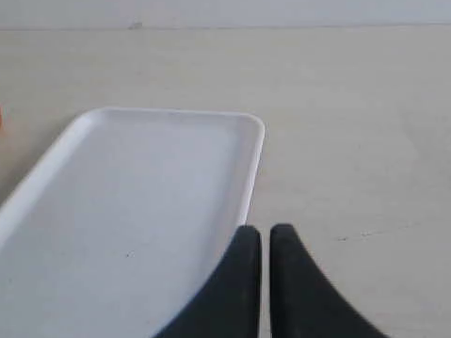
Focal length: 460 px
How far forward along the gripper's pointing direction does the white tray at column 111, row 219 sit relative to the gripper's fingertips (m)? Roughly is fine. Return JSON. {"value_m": 0.23}
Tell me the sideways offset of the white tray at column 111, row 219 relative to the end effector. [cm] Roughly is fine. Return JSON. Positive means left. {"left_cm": 13}
